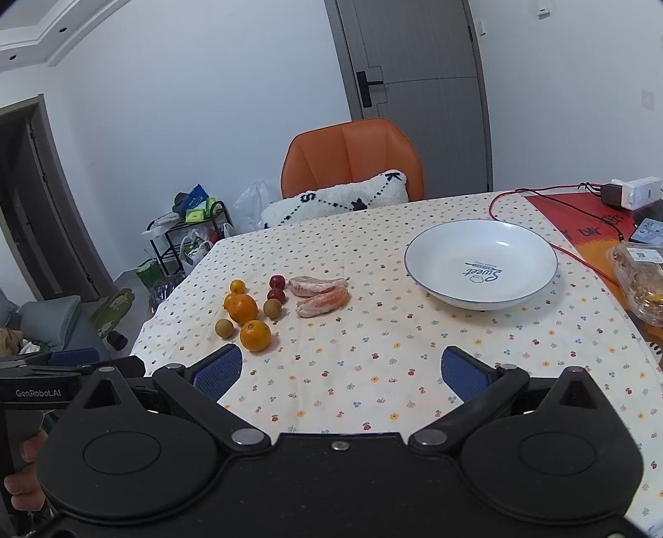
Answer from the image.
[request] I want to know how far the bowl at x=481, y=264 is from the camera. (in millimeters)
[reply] 401 millimeters
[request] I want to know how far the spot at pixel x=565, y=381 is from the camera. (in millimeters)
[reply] 65 millimeters
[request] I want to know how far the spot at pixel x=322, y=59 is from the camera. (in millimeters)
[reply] 1595 millimeters
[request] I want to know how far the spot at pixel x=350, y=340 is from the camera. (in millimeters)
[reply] 349 millimeters
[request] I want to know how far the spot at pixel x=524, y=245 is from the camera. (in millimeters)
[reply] 383 millimeters
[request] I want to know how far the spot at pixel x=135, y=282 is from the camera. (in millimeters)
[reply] 2468 millimeters
